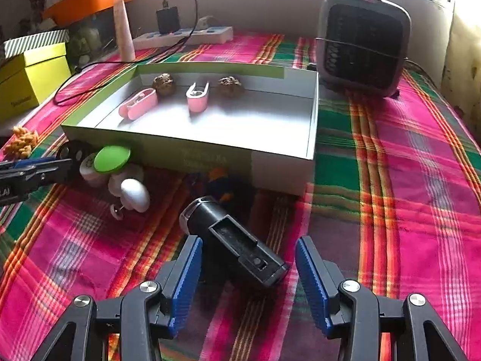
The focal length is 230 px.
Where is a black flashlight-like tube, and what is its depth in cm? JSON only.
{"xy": [251, 263], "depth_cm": 10.9}
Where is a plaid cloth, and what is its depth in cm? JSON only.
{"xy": [405, 204], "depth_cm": 15.2}
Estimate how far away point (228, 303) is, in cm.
11.5
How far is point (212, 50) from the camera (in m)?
0.389
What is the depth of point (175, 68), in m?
0.263
